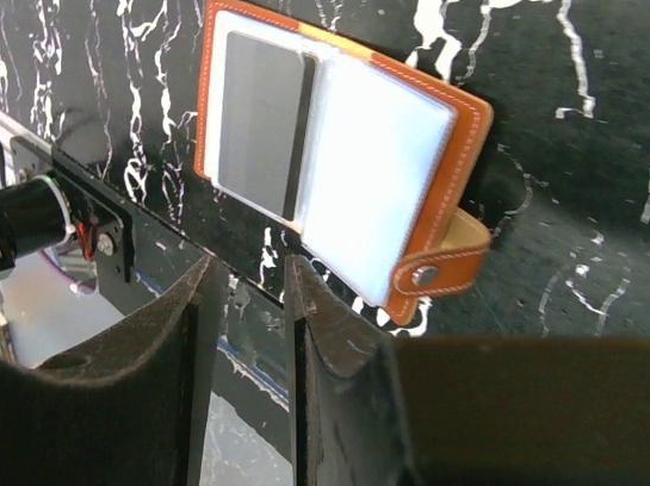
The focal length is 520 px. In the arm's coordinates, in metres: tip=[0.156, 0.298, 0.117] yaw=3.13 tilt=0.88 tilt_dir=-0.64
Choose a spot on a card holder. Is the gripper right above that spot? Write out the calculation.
Card holder: pixel (340, 135)
Where the gripper would land: (397, 192)
Gap right in the image ≈ -0.034 m
Gap up in the image ≈ 0.016 m
Image right, in the arm's axes = (cos(yaw), sin(yaw)) = (cos(3.13), sin(3.13)) = (-1.000, 0.012)
Image up, in the arm's axes = (-sin(yaw), cos(yaw)) = (-0.012, -1.000)
Move = gap right × image right + gap up × image up = -0.034 × (-1.000, 0.012) + 0.016 × (-0.012, -1.000) = (0.034, -0.016) m
Target = tip + move = (0.156, 0.298) + (0.034, -0.016) = (0.190, 0.282) m
Length of the move = √(0.034² + (-0.016)²) = 0.038 m
Lined up (within 0.02 m)? 0.038 ≥ 0.02, so no
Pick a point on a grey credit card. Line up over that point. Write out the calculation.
Grey credit card: pixel (266, 72)
Where the gripper would land: (397, 192)
Gap right in the image ≈ -0.078 m
Gap up in the image ≈ 0.038 m
Image right, in the arm's axes = (cos(yaw), sin(yaw)) = (cos(3.13), sin(3.13)) = (-1.000, 0.012)
Image up, in the arm's axes = (-sin(yaw), cos(yaw)) = (-0.012, -1.000)
Move = gap right × image right + gap up × image up = -0.078 × (-1.000, 0.012) + 0.038 × (-0.012, -1.000) = (0.078, -0.039) m
Target = tip + move = (0.156, 0.298) + (0.078, -0.039) = (0.234, 0.259) m
Length of the move = √(0.078² + (-0.039)²) = 0.087 m
Lined up to begin with (within 0.02 m)? 0.087 ≥ 0.02, so no
